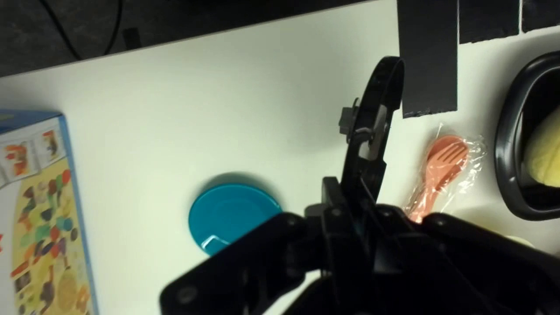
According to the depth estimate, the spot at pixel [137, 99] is twelve inches from the camera.
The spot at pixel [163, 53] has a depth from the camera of eleven inches.
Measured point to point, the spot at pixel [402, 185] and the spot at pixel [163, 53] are ten inches apart.
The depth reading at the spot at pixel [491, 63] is eleven inches.
